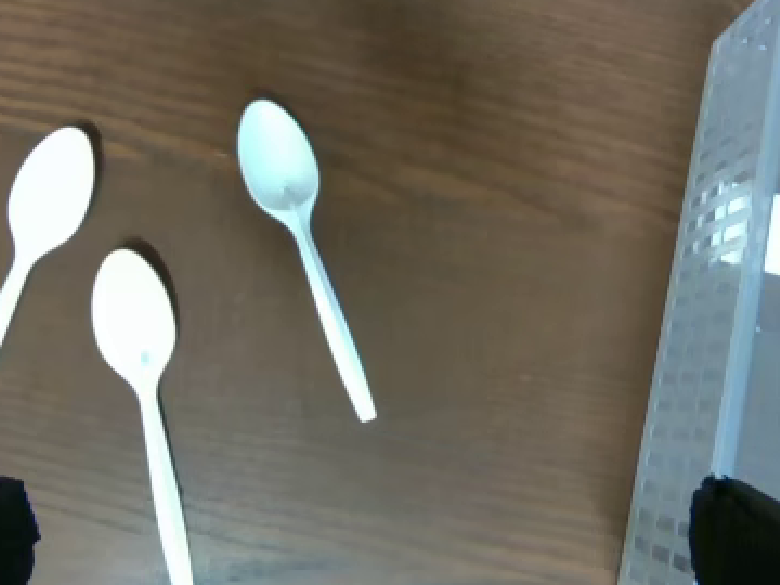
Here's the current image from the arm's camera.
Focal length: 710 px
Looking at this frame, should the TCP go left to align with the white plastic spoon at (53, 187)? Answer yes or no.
yes
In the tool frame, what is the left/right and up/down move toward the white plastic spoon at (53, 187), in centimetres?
Go 15 cm left and 4 cm down.
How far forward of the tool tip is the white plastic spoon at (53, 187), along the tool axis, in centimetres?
Looks like 26 cm.
